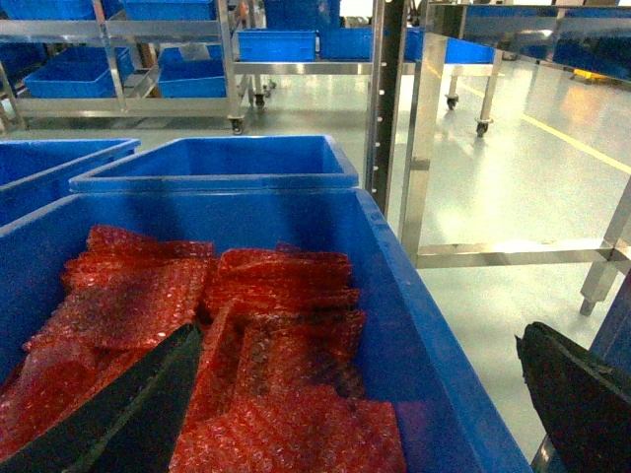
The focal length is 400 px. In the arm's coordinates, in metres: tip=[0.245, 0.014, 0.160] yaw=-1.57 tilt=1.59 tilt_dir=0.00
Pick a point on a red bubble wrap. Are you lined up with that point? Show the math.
Red bubble wrap: at (267, 326)
Going straight down, the gripper lands: below the picture
Gap right in the picture ≈ -0.064 m
Gap up in the picture ≈ 0.206 m
Picture right, in the arm's axes = (cos(yaw), sin(yaw)) = (cos(-1.57), sin(-1.57)) = (0.001, -1.000)
Picture up, in the arm's axes = (-sin(yaw), cos(yaw)) = (1.000, 0.001)
Move = gap right * picture right + gap up * picture up = -0.064 * (0.001, -1.000) + 0.206 * (1.000, 0.001) = (0.206, 0.064) m
Target = tip + move = (0.245, 0.014) + (0.206, 0.064) = (0.451, 0.078) m
Length of the move = sqrt(0.206^2 + 0.064^2) = 0.216 m
Lined up (within 0.02 m)? 0.216 >= 0.02, so no
